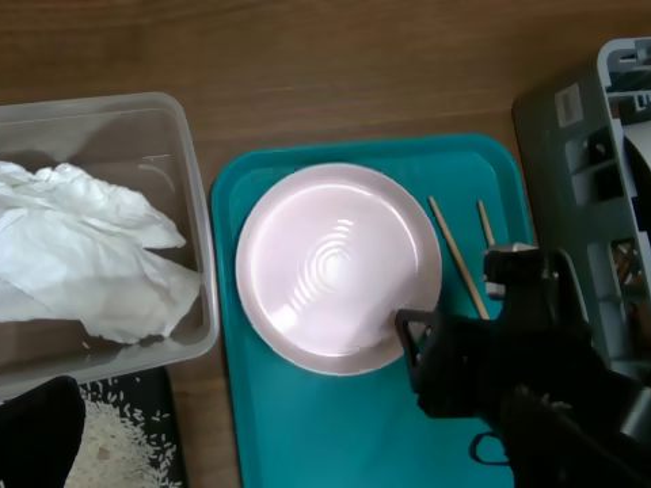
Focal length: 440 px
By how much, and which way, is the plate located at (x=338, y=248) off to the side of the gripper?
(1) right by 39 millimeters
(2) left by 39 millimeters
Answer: 1
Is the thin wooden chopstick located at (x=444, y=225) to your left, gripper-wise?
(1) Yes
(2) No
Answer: 2
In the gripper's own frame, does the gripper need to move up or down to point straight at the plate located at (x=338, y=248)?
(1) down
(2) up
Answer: 1
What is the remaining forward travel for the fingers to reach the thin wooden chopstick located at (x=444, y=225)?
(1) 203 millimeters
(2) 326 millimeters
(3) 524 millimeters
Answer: 2
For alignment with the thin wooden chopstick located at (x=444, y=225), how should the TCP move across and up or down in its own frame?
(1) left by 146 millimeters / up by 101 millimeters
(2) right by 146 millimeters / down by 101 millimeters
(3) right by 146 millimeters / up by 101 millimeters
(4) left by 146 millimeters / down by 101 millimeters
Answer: 2
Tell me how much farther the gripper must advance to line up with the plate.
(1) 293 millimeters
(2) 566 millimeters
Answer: 1
